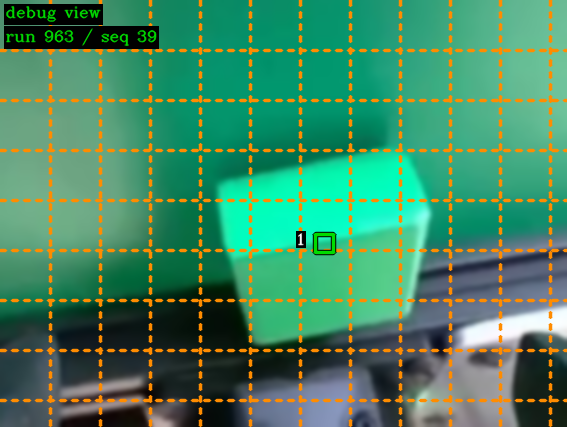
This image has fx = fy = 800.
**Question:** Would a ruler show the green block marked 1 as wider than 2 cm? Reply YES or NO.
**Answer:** YES

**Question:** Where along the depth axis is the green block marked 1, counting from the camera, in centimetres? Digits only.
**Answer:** 13.8

